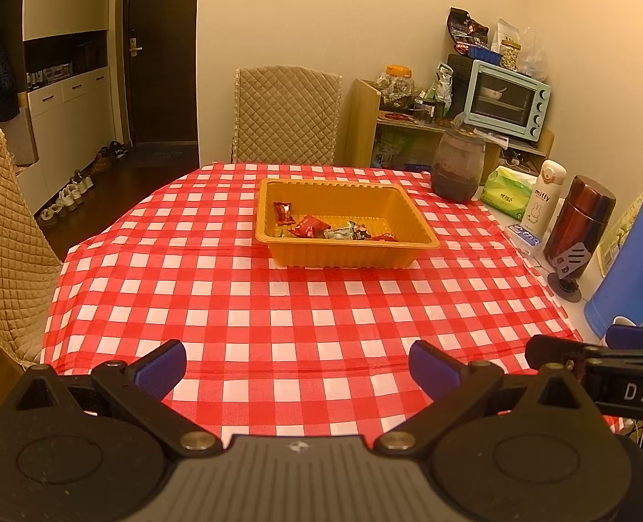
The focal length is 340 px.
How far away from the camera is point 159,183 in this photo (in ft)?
7.803

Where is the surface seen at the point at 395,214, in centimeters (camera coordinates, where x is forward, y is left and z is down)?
(64.2, -14.3, -9.0)

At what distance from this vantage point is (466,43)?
1204 millimetres

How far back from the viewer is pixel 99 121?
2.388m

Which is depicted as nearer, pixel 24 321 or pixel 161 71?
pixel 24 321

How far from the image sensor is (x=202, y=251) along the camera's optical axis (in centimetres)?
53.0

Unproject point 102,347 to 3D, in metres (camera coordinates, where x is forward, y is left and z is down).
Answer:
(0.356, 0.274, 0.110)

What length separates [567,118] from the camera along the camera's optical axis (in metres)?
1.147

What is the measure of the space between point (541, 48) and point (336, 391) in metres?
1.727

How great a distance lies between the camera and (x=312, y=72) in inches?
48.78

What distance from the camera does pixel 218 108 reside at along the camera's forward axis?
1462 mm

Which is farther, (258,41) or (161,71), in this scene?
(161,71)

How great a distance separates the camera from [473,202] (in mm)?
805

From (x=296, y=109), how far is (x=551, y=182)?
3.348ft

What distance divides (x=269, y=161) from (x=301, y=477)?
1.442 meters

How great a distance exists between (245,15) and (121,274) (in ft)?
4.431

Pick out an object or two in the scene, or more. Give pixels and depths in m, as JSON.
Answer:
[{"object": "red checked cloth", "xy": [289, 309], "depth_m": 0.457}, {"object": "orange tray", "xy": [413, 213], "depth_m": 0.583}]

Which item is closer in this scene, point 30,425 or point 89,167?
point 30,425
